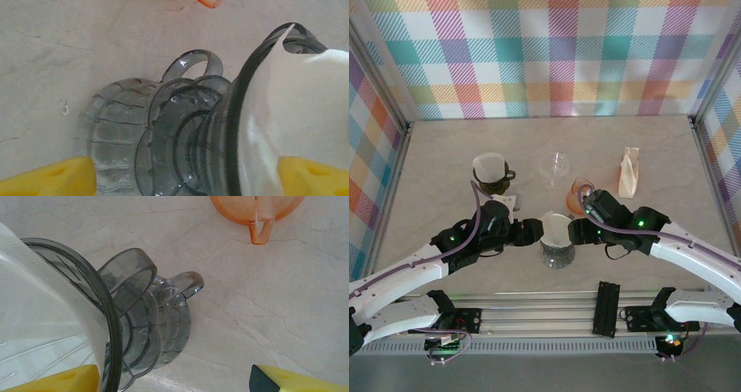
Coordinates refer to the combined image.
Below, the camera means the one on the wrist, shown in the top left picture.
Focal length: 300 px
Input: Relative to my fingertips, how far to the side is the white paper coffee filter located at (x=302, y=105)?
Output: right 4.6 cm
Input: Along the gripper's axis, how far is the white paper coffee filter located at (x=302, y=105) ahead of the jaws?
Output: 3.0 cm
